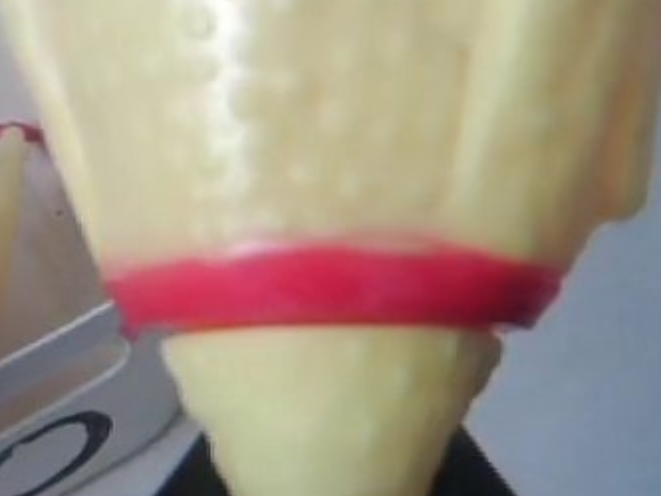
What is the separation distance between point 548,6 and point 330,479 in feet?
0.148

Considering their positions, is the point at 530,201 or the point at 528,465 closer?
the point at 530,201

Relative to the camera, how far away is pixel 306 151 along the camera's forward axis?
7.9cm

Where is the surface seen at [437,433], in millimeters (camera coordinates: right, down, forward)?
(10, 17, 92)

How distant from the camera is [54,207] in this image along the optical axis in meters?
0.492

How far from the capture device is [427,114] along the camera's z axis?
0.266 feet

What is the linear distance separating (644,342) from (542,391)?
6.2 centimetres

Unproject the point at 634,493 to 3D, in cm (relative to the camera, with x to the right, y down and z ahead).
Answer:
(13.9, 11.2, 45.2)

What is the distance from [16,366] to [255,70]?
0.256 m

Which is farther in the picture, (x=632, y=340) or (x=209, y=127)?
(x=632, y=340)

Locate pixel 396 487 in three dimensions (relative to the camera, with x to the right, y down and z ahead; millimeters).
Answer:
(6, 22, 90)

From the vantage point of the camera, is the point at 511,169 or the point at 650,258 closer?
the point at 511,169

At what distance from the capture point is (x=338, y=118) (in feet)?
0.260

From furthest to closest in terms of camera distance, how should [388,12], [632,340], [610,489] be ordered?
1. [632,340]
2. [610,489]
3. [388,12]

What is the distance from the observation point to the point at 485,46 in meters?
0.081

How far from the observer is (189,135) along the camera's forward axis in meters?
0.080

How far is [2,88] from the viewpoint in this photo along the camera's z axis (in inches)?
19.83

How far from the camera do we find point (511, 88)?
0.271 ft

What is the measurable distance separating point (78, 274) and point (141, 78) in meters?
0.412

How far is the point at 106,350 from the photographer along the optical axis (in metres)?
0.347

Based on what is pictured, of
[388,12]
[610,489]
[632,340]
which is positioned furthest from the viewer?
[632,340]

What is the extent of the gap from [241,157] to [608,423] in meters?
0.425
